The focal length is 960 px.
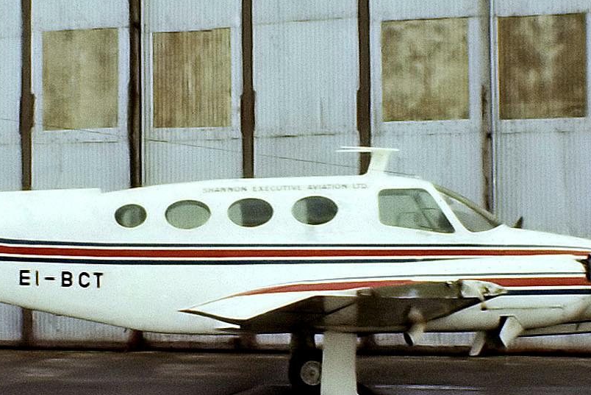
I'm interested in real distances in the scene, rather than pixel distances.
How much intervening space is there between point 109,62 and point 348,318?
10921 mm

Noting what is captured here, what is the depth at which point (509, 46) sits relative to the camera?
60.7 ft

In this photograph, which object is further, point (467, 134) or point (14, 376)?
point (467, 134)

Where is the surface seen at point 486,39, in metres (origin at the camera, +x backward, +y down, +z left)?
(-18.49, -2.92, -3.53)

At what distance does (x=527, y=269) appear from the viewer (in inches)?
426

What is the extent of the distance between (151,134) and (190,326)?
8424mm

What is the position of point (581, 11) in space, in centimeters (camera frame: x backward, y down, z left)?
(-1838, -338, -518)

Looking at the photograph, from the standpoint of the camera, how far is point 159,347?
61.3 feet

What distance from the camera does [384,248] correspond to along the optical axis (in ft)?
36.2

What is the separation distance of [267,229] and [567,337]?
8.70 meters

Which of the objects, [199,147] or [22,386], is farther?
[199,147]

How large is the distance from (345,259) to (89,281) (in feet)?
9.96

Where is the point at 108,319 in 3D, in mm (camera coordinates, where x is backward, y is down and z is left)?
(-11362, 1464, 2243)

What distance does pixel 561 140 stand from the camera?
59.8 feet

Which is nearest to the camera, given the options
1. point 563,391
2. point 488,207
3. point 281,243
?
point 281,243

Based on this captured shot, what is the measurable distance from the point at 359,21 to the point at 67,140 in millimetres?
6206

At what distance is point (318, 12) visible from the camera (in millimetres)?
18900

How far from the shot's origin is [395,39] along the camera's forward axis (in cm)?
1871

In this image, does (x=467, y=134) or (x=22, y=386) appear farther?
(x=467, y=134)

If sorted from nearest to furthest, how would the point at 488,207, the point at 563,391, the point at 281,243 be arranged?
the point at 281,243, the point at 563,391, the point at 488,207

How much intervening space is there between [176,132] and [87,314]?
26.7 ft

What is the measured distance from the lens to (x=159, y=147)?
62.6 ft

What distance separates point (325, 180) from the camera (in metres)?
11.4
